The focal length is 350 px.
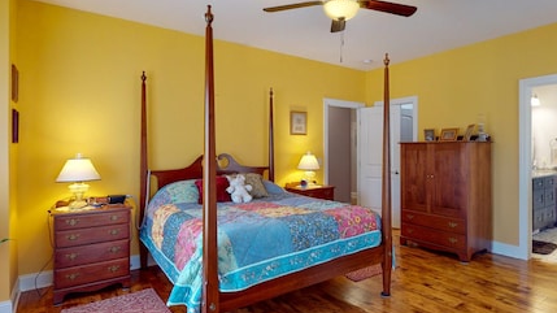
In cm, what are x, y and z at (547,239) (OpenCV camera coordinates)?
(385, 119, 447)

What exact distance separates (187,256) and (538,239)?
4.79m

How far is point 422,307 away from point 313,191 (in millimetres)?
2280

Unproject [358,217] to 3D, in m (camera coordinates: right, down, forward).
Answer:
(0.71, 0.53, 2.95)

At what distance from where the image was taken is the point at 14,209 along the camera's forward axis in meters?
3.41

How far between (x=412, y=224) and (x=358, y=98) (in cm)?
241

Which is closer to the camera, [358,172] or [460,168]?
[460,168]

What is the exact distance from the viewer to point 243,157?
4749 millimetres

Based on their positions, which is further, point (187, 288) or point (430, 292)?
point (430, 292)

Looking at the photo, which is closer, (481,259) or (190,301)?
(190,301)

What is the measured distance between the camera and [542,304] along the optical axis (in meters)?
2.63

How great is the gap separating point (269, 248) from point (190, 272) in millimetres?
520

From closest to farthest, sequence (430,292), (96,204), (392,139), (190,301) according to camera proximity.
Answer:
(190,301), (430,292), (96,204), (392,139)

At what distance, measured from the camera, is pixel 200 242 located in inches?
93.4

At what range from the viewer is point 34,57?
365 centimetres

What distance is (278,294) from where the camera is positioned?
2.53m

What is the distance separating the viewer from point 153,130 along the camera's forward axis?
4.17 m

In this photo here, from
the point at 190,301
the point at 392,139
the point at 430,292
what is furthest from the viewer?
the point at 392,139

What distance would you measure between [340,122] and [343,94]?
1.48 m

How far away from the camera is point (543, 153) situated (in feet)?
19.2

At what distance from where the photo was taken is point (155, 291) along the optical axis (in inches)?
136

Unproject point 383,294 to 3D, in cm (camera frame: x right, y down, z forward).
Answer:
(95, 123, 301)

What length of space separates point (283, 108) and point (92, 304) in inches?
123
